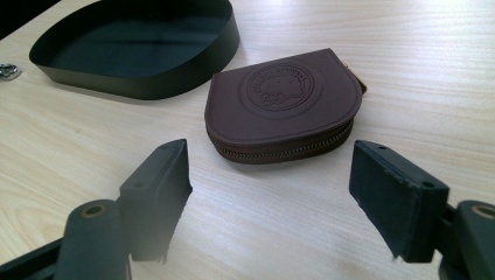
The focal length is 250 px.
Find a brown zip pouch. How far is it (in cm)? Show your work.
Pixel: (284, 102)
Opposite edges: (207, 127), (363, 92)
Span in pixels = √((363 - 207)² + (127 - 92)²) = 160 px
True span ≈ 10.5 cm
Distance from the camera = focal length × true span / span in pixels = 250 × 10.5 / 160 = 16.4 cm
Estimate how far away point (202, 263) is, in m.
0.148
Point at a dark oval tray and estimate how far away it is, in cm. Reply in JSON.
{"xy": [139, 50], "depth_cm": 31.5}
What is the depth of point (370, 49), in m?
0.224
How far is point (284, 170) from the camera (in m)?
0.171
